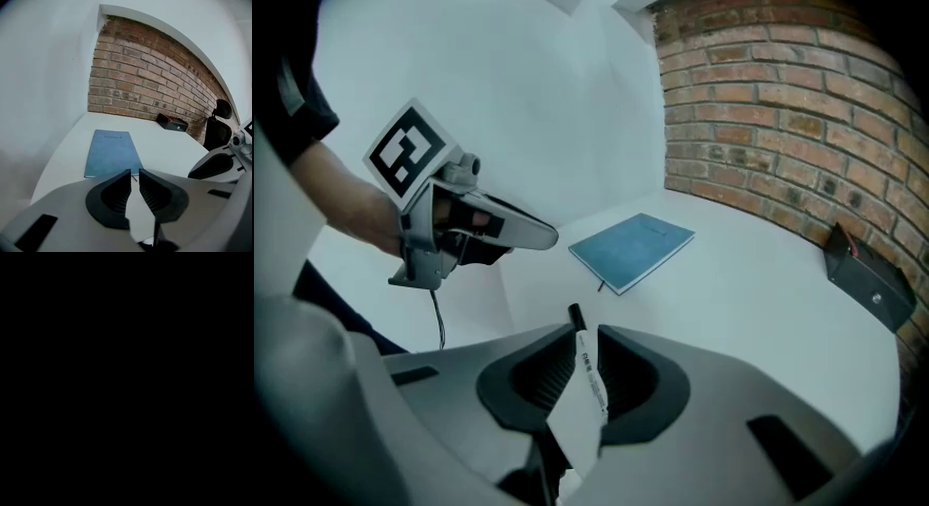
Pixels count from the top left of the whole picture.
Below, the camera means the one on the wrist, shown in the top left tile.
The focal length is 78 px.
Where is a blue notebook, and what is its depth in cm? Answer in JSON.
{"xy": [111, 152], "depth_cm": 23.1}
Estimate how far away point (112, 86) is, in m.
0.47
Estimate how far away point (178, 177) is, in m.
0.06
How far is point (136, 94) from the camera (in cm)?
53.0
